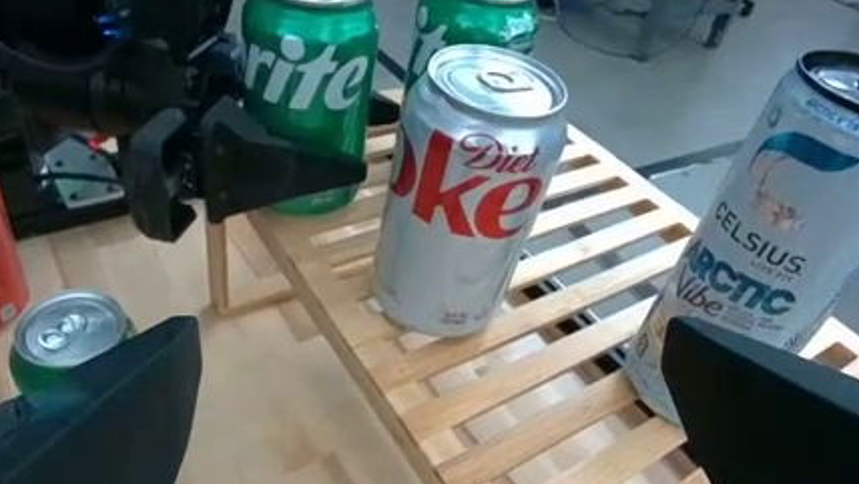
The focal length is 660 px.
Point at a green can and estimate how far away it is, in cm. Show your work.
Pixel: (308, 21)
Edge pixels: (248, 46), (373, 62)
Span in the image = √((373 − 248)² + (62 − 46)²) = 126 px
True span ≈ 5.7 cm
Depth = focal length × true span / span in the image = 660 × 5.7 / 126 = 29.9 cm
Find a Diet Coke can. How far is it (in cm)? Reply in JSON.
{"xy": [482, 125], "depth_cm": 23.3}
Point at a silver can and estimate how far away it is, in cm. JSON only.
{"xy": [857, 143], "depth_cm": 19.4}
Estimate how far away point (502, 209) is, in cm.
25.0
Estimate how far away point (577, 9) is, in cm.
352.4
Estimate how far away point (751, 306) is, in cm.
23.8
